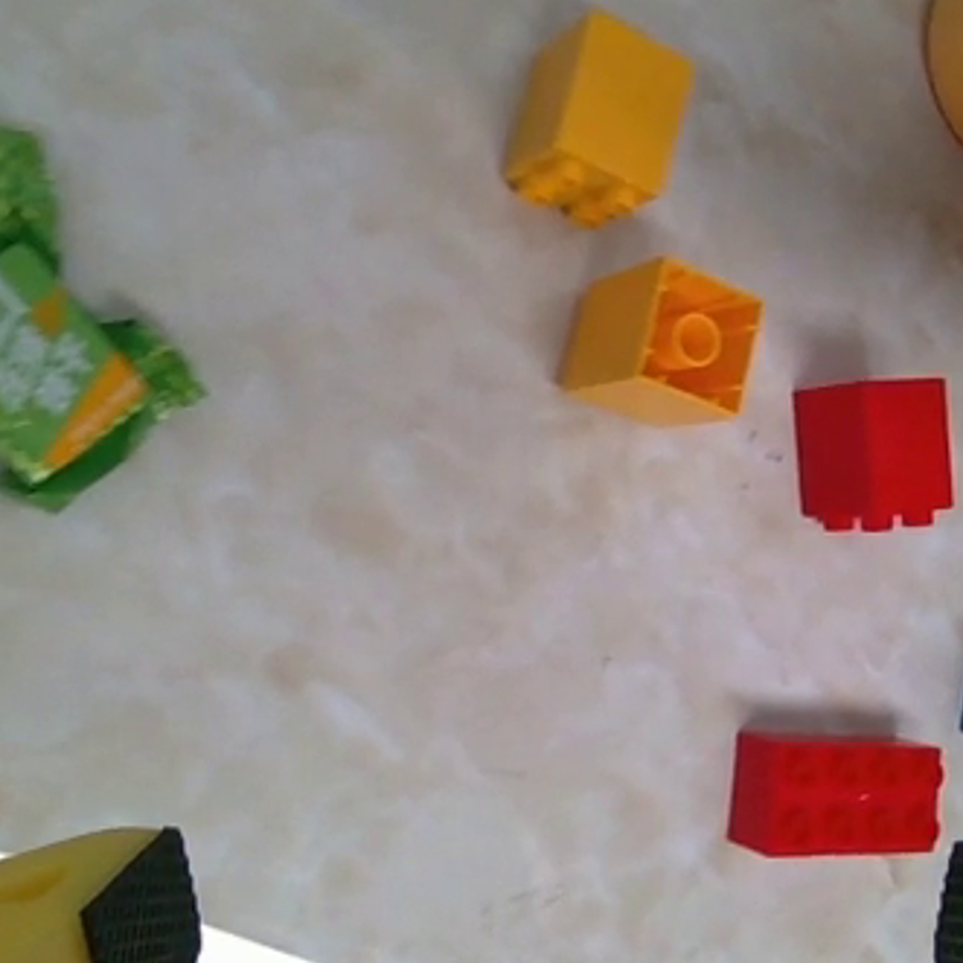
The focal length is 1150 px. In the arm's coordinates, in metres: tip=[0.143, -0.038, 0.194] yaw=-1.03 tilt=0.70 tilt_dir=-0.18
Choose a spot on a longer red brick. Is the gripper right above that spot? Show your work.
Longer red brick: at (833, 795)
Going straight down, the gripper lands at: (160, 659)
Gap right in the image ≈ 0.180 m
Gap up in the image ≈ -0.045 m
Image right, in the arm's axes = (cos(yaw), sin(yaw)) = (cos(-1.03), sin(-1.03)) = (0.515, -0.857)
Image up, in the arm's axes = (-sin(yaw), cos(yaw)) = (0.857, 0.515)
Move = gap right × image right + gap up × image up = 0.180 × (0.515, -0.857) + (-0.045) × (0.857, 0.515) = (0.054, -0.177) m
Target = tip + move = (0.143, -0.038) + (0.054, -0.177) = (0.197, -0.215) m
Distance to move = √(0.054² + (-0.177)²) = 0.185 m
Lined up (within 0.02 m)? 0.185 ≥ 0.02, so no
